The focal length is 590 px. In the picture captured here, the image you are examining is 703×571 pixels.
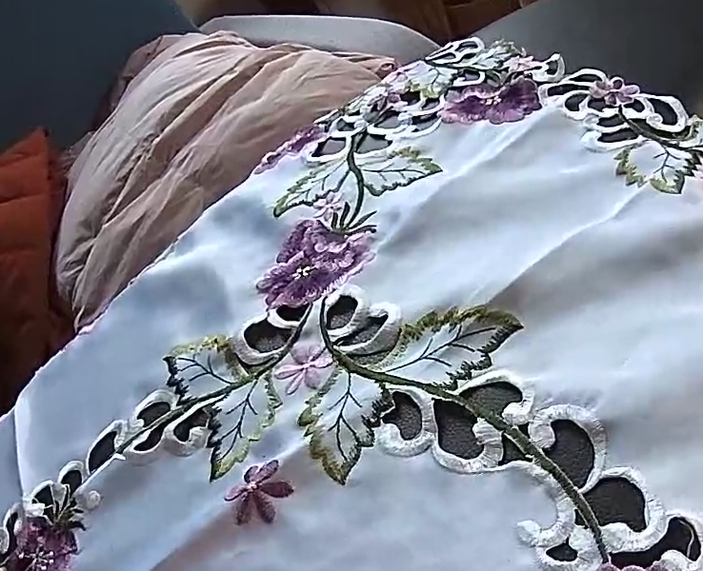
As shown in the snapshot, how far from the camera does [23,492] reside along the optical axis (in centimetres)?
29.2

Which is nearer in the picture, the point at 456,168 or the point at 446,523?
the point at 446,523

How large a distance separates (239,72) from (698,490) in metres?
0.49

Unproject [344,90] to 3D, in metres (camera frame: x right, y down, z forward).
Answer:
(-0.008, -0.166, 0.476)

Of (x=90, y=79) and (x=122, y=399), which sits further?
(x=90, y=79)

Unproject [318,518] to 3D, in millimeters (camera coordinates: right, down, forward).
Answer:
(-13, 85, 204)

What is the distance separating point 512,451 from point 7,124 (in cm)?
84.1

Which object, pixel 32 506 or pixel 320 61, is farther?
pixel 320 61

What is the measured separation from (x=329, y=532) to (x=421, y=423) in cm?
5.3

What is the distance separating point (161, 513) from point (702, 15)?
0.47 meters

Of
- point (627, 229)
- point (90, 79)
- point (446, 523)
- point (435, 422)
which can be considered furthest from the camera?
point (90, 79)

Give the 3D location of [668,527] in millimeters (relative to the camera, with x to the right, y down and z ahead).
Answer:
(96, 68, 146)

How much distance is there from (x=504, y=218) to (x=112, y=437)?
22.7 cm

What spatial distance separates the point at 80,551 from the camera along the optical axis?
244mm

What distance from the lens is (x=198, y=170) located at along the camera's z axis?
473mm

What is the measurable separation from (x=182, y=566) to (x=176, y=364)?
4.54 inches

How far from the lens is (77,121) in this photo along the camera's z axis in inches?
30.86

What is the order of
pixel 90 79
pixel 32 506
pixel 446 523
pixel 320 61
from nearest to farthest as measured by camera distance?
pixel 446 523, pixel 32 506, pixel 320 61, pixel 90 79

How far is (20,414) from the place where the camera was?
1.129 feet

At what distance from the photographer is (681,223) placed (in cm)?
22.1

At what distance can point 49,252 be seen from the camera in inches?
21.83

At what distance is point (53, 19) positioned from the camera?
727mm

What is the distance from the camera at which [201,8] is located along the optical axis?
3.512ft
